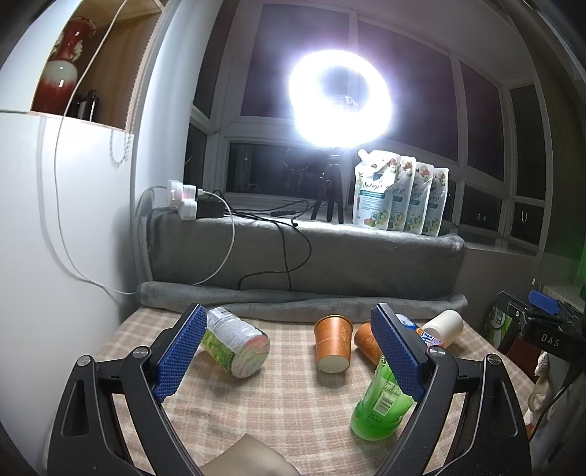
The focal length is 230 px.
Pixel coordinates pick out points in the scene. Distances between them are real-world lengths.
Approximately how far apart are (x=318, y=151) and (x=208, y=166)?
59.6 cm

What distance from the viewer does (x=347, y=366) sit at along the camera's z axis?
308 millimetres

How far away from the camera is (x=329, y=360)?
1.005ft

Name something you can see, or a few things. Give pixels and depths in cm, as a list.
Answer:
- pale green-label bottle [234,342]: 27.3 cm
- white cup [444,327]: 33.6 cm
- green tea bottle [381,402]: 17.5 cm

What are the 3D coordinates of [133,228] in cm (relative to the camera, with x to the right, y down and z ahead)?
(-36.9, -3.6, 44.5)

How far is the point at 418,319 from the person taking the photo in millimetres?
456

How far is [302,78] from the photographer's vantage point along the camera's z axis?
17.55 inches

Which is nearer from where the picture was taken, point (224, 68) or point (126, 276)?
point (126, 276)

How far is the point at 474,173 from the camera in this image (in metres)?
1.162

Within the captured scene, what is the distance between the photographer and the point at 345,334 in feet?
1.112

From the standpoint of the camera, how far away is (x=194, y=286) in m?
0.452

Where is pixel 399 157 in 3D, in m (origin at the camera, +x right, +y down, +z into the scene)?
(0.303, -0.235, 0.536)

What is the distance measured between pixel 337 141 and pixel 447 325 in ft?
1.592

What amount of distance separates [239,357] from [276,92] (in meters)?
1.252

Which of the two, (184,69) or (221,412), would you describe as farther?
(184,69)

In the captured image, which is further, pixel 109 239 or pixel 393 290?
pixel 393 290

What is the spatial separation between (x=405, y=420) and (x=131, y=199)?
677mm

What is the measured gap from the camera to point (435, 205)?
58.6 cm
